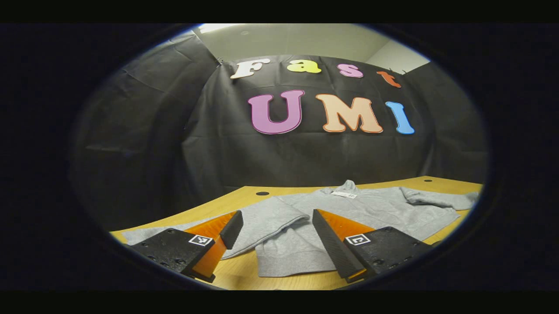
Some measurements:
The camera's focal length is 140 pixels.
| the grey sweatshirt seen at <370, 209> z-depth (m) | 0.26 |
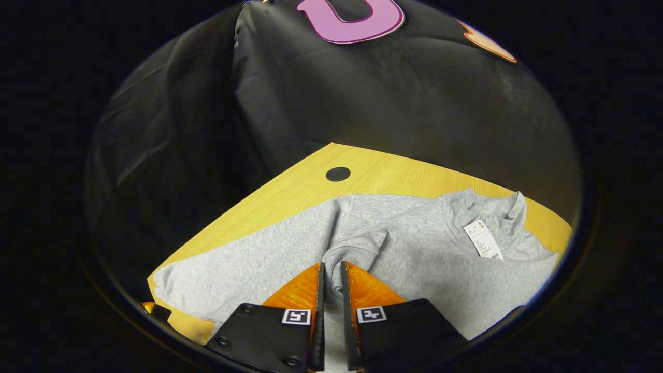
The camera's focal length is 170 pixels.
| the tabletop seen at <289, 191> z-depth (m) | 0.35 |
